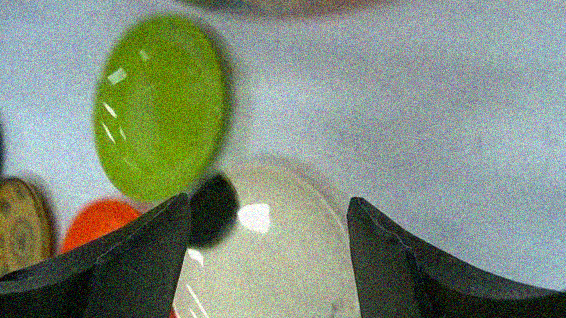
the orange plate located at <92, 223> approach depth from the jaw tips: 10.2 centimeters
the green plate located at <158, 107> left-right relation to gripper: Left
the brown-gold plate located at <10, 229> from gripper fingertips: 44.2 centimeters
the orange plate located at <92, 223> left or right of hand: Left
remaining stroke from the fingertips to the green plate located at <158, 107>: 16.0 centimeters
